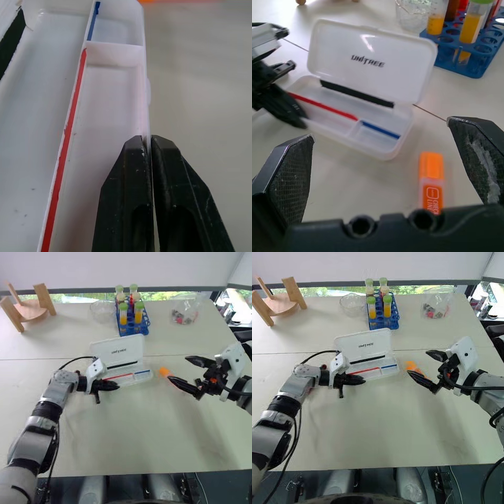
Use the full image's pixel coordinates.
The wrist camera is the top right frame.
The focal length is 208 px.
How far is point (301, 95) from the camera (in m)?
0.333
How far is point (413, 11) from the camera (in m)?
0.495
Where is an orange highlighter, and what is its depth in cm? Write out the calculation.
Location: (433, 181)
Edge pixels: (419, 182), (444, 182)
Size in pixels = 444 - 419 = 25 px
Real size ~ 2.8 cm
Distance = focal length * real size / size in pixels = 208 * 2.8 / 25 = 23.3 cm
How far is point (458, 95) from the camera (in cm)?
35.9
